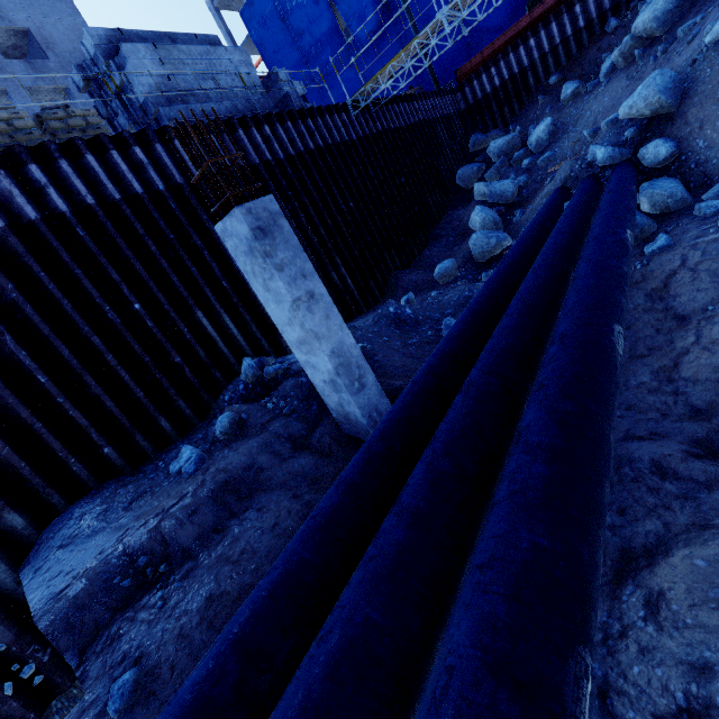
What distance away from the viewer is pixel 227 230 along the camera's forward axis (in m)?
4.49

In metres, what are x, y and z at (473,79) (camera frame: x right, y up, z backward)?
(6.27, 15.42, -19.78)

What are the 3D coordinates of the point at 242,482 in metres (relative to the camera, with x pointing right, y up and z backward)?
(-1.73, -1.81, -5.30)

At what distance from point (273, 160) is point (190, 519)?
984 cm

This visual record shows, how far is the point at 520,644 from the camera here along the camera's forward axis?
168 cm

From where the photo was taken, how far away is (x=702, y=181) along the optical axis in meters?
8.55

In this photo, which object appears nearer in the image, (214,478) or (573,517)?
(573,517)

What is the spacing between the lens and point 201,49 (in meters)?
10.1

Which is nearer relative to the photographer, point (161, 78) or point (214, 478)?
point (214, 478)

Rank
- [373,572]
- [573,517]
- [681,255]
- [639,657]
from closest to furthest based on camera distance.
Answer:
[573,517], [373,572], [639,657], [681,255]

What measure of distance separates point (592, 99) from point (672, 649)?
18594 mm

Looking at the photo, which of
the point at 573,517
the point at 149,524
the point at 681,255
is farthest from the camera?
the point at 681,255

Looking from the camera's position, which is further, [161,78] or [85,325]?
[161,78]

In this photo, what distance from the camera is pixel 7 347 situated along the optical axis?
5.88 metres

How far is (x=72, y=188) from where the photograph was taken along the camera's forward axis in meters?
6.88

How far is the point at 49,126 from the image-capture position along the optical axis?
7633 mm

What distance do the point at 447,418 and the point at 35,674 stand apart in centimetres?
760

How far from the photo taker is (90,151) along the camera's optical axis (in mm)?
7180

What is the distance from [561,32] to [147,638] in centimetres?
2575

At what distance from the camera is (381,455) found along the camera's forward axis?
11.8ft

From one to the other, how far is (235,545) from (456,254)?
12.6 m

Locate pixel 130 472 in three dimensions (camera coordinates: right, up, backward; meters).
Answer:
(-4.32, -2.13, -6.79)

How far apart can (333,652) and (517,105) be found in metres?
24.8
